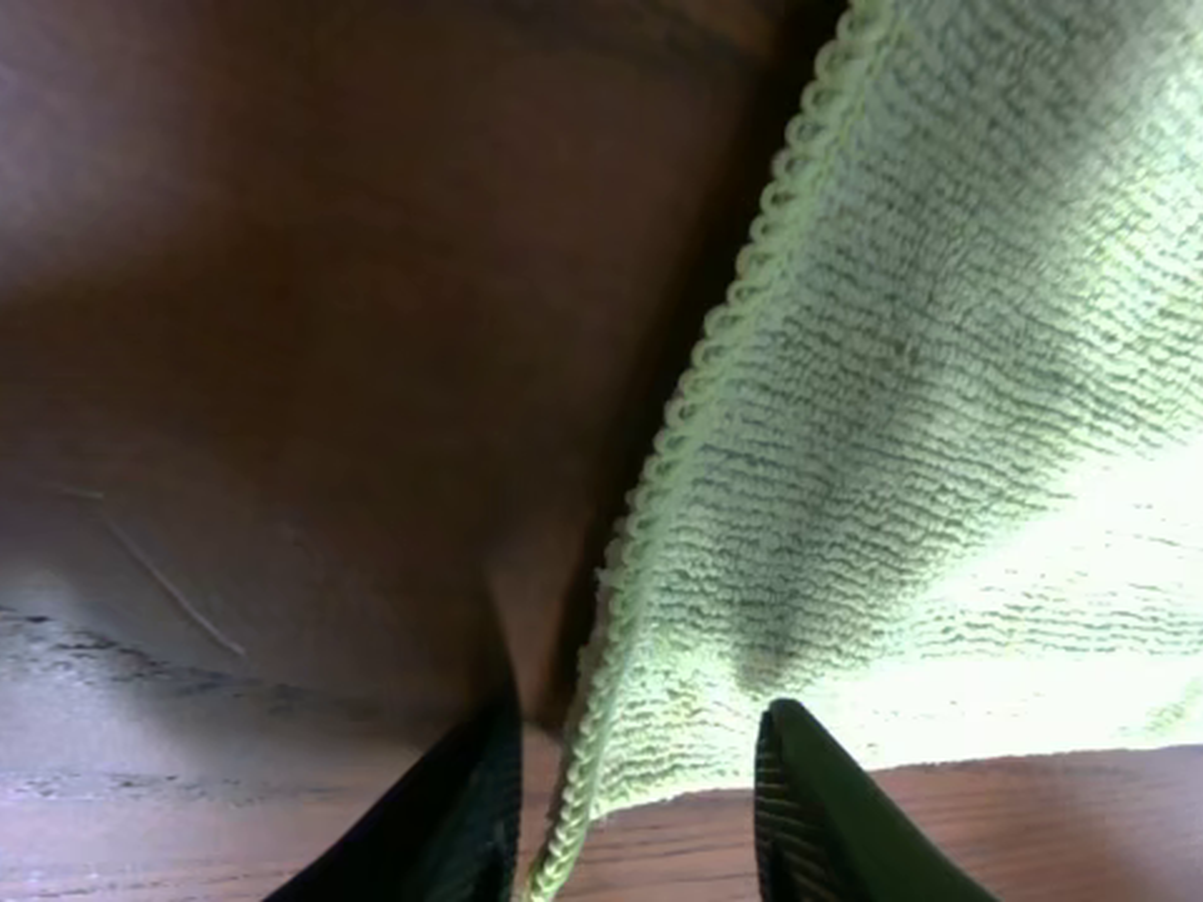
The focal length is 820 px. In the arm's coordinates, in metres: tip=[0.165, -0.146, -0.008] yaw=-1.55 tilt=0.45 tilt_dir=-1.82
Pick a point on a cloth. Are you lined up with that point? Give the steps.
Cloth: pixel (1028, 522)
Going straight down, the gripper lands at: (615, 728)
Offset right in the picture ≈ 0.063 m
Offset up in the picture ≈ 0.011 m
Picture right, in the arm's axes = (cos(yaw), sin(yaw)) = (cos(-1.55), sin(-1.55)) = (0.021, -1.000)
Picture up, in the arm's axes = (-sin(yaw), cos(yaw)) = (1.000, 0.021)
Move = offset right × picture right + offset up × picture up = 0.063 × (0.021, -1.000) + 0.011 × (1.000, 0.021) = (0.012, -0.063) m
New position = tip + move = (0.165, -0.146) + (0.012, -0.063) = (0.177, -0.209) m
Distance to move = √(0.012² + (-0.063)²) = 0.064 m
Lined up (within 0.02 m)? 0.064 ≥ 0.02, so no
